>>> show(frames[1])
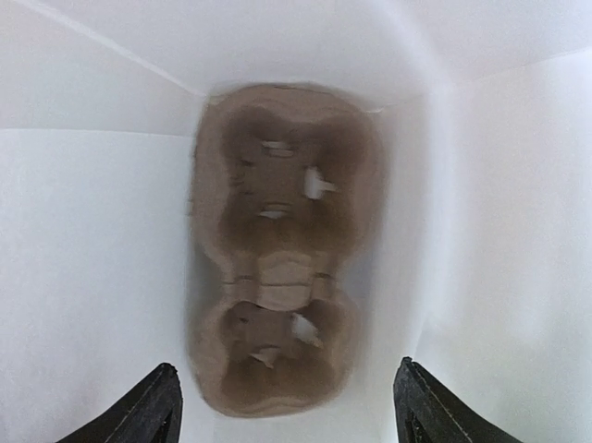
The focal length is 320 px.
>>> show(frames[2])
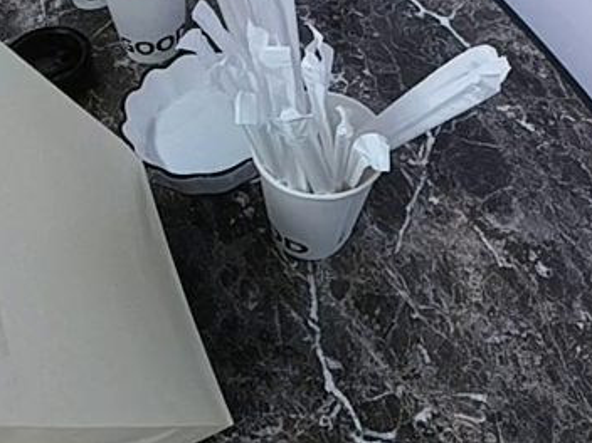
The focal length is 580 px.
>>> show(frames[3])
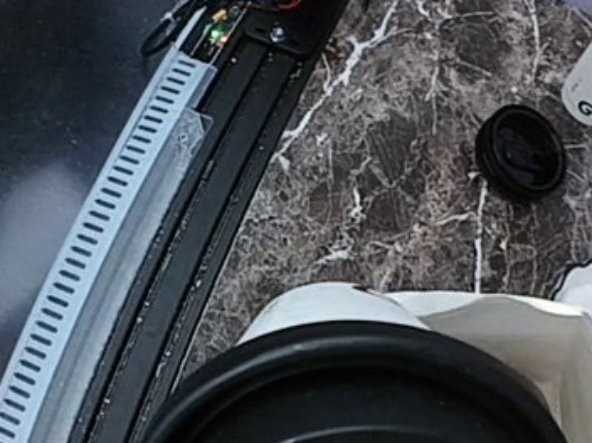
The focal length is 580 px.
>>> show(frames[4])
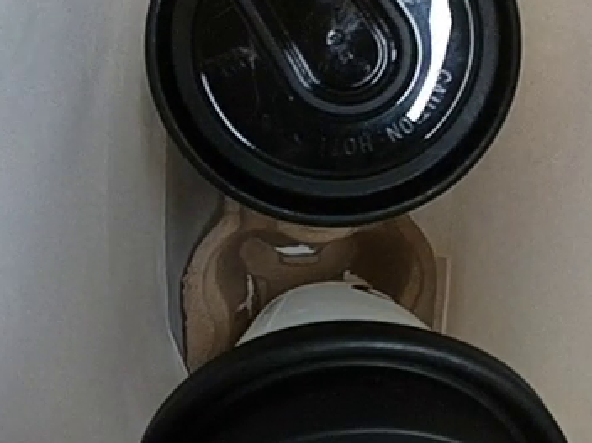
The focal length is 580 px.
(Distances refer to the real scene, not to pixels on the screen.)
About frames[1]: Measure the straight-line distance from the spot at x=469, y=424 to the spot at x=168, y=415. I'd say 86 mm.
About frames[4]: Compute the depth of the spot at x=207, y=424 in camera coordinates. That's 88 mm.
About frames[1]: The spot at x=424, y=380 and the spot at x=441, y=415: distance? My estimate is 15 mm.
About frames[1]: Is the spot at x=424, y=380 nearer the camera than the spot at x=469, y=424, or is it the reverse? Closer: the spot at x=469, y=424
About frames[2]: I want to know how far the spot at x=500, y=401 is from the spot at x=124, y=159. 315 mm or so.
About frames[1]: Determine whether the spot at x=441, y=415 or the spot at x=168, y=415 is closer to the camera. Looks like the spot at x=441, y=415.
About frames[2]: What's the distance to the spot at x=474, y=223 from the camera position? 468 mm or so.
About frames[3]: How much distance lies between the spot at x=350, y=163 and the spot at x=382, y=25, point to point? That's roughly 170 mm.
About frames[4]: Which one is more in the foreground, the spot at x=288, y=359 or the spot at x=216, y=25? It's the spot at x=288, y=359.
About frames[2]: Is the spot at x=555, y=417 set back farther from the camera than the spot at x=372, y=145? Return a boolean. true
